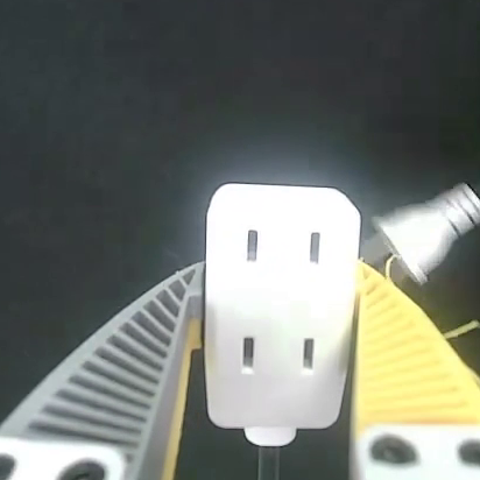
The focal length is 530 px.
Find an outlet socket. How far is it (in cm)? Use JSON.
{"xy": [281, 318], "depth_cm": 11.7}
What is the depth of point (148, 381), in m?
0.090
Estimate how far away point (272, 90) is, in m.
0.186
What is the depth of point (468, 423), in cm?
8.1
